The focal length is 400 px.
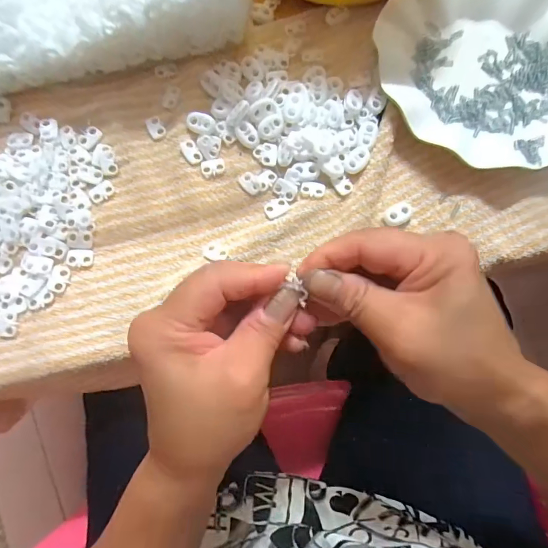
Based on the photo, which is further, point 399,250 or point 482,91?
point 482,91

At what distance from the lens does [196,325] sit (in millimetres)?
182

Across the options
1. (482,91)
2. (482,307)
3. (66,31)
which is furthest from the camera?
(482,91)

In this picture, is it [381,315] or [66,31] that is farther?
[66,31]

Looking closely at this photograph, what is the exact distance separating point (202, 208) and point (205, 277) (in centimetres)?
12.7

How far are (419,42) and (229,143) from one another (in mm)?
178

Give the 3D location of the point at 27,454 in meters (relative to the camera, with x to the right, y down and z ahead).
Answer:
(-0.463, 0.339, 0.749)

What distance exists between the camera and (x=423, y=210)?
0.31 metres

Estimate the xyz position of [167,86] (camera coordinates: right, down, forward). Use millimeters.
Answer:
(-85, -150, 318)

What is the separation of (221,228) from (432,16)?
0.825ft

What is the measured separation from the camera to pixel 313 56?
1.082ft

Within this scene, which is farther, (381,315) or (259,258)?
(259,258)

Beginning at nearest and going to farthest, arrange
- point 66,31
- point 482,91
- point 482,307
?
point 482,307
point 66,31
point 482,91

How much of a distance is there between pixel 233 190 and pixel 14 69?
176mm

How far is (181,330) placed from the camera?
0.18m

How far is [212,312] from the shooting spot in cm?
18.7

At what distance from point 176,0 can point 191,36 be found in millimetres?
35

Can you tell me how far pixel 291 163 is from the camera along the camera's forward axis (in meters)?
0.30

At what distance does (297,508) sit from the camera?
0.978ft

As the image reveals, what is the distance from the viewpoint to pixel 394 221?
300mm

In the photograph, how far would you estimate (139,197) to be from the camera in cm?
30.4

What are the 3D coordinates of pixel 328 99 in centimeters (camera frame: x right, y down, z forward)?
(4.3, -13.8, 31.5)

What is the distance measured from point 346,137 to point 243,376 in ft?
0.71
